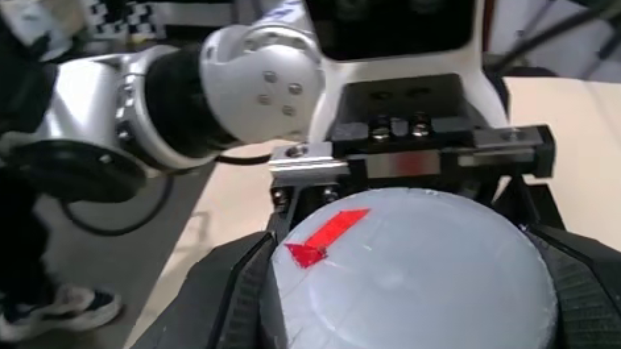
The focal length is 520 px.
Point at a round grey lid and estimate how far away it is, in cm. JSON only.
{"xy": [406, 298], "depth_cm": 7.7}
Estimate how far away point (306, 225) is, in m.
0.09
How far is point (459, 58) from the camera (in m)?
0.14
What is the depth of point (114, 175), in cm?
27.2
